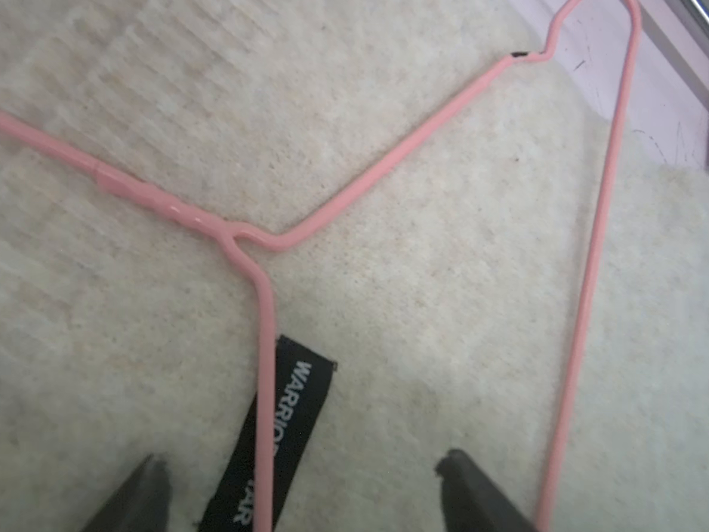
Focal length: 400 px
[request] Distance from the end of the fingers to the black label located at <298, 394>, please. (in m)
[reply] The gap between the jaw tips and the black label located at <298, 394> is about 0.019 metres.
